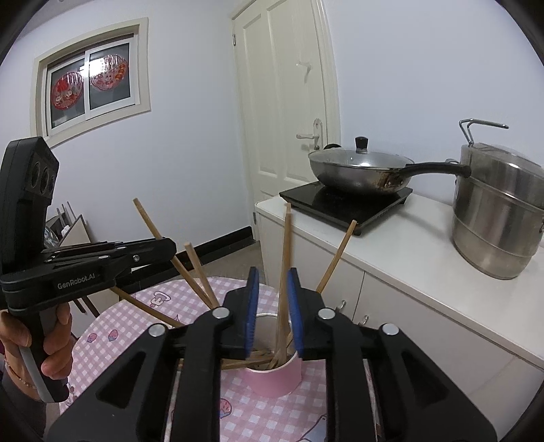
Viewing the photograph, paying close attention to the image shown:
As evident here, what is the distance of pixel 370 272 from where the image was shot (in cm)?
35.4

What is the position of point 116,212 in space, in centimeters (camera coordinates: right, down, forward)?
(-115.3, -7.0, 126.7)

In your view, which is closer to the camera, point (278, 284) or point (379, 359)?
point (379, 359)

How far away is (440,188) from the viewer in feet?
1.830

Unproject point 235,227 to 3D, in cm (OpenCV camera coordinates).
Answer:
(-32.1, 5.4, 189.5)

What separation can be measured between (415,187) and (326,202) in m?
0.418

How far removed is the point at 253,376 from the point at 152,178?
154.1 centimetres

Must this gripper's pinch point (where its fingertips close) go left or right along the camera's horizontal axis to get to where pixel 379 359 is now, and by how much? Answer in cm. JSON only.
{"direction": "right", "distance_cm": 3.8}

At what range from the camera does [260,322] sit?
23.8 centimetres

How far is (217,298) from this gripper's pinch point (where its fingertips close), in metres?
0.323

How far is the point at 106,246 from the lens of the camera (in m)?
0.143

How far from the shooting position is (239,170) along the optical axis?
1.730 meters

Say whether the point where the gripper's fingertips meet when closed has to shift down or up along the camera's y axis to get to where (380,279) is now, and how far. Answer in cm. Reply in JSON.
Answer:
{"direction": "down", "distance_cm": 7.0}

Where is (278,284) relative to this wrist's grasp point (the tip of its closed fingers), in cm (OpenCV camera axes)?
(2.6, 17.7, 56.7)

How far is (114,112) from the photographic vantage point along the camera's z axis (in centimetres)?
102.6

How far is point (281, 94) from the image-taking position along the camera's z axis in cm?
106.4

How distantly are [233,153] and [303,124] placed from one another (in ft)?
2.601

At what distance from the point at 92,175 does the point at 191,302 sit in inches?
55.22

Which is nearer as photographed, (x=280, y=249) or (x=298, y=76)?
(x=280, y=249)

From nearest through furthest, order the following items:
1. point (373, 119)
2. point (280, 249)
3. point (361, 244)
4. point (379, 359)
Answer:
1. point (379, 359)
2. point (361, 244)
3. point (280, 249)
4. point (373, 119)

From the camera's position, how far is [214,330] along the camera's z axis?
68 mm

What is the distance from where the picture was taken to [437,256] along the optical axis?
335 mm

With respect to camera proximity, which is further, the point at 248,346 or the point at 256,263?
the point at 256,263

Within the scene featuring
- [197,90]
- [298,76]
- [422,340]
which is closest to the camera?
[422,340]

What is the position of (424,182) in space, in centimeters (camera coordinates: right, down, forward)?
(55.8, -14.3, 60.6)

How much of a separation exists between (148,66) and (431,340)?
196.0 centimetres

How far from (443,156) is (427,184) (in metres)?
0.129
